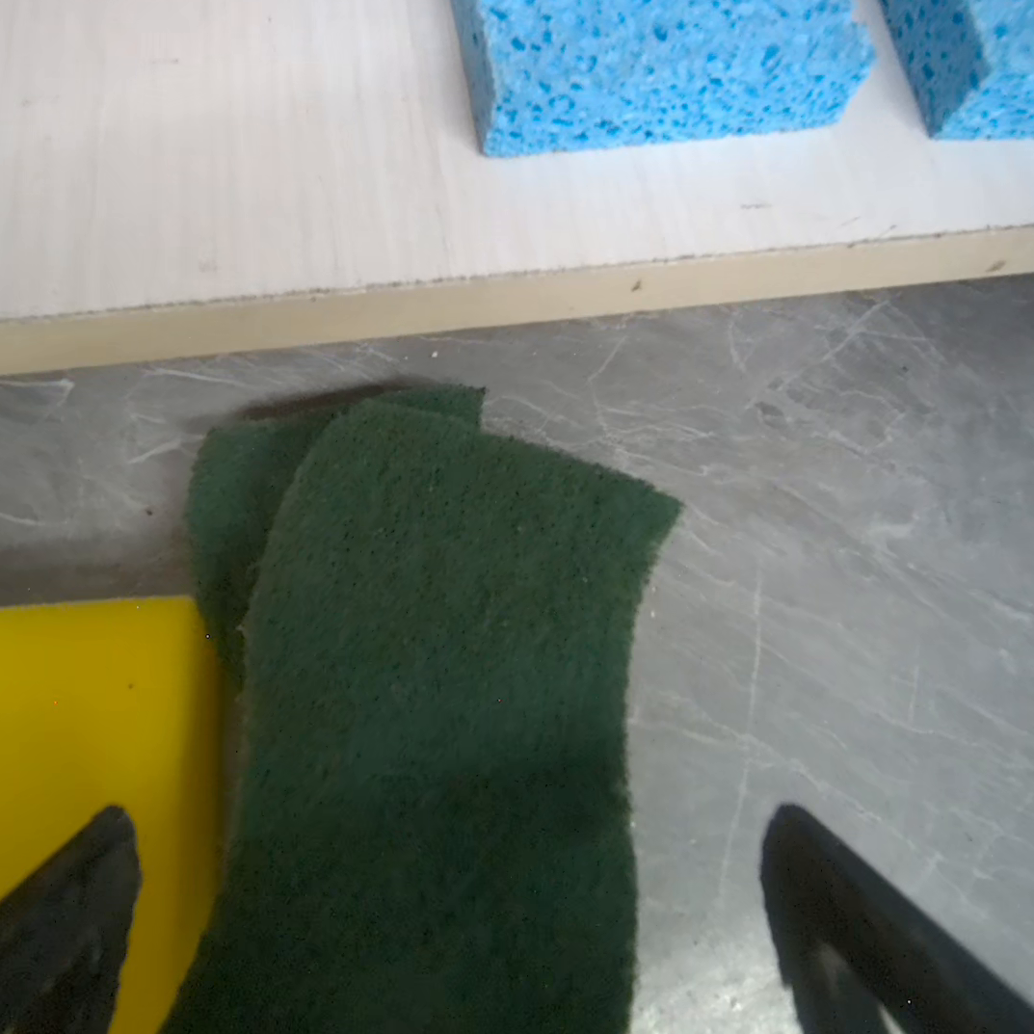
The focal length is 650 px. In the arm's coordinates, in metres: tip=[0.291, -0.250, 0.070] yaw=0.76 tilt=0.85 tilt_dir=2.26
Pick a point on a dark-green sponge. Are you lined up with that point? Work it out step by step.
Dark-green sponge: pixel (421, 927)
Going straight down, the gripper lands at: (444, 844)
Gap right in the image ≈ -0.003 m
Gap up in the image ≈ -0.011 m
Image right, in the arm's axes = (cos(yaw), sin(yaw)) = (cos(0.76), sin(0.76)) = (0.725, 0.689)
Image up, in the arm's axes = (-sin(yaw), cos(yaw)) = (-0.689, 0.725)
Move = gap right · image right + gap up · image up = -0.003 · (0.725, 0.689) + (-0.011) · (-0.689, 0.725) = (0.005, -0.010) m
Goal = tip + move = (0.291, -0.250) + (0.005, -0.010) = (0.296, -0.260) m
Distance to move = √(0.005² + (-0.010)²) = 0.011 m
Lined up (within 0.02 m)? 0.011 < 0.02, so yes
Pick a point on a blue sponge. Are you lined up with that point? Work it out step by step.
Blue sponge: pixel (640, 23)
Going straight down, the gripper lands at: (444, 844)
Gap right in the image ≈ 0.034 m
Gap up in the image ≈ 0.130 m
Image right, in the arm's axes = (cos(yaw), sin(yaw)) = (cos(0.76), sin(0.76)) = (0.725, 0.689)
Image up, in the arm's axes = (-sin(yaw), cos(yaw)) = (-0.689, 0.725)
Move = gap right · image right + gap up · image up = 0.034 · (0.725, 0.689) + 0.130 · (-0.689, 0.725) = (-0.065, 0.118) m
Goal = tip + move = (0.291, -0.250) + (-0.065, 0.118) = (0.226, -0.132) m
Distance to move = √((-0.065)² + 0.118²) = 0.135 m
Lined up (within 0.02 m)? 0.135 ≥ 0.02, so no
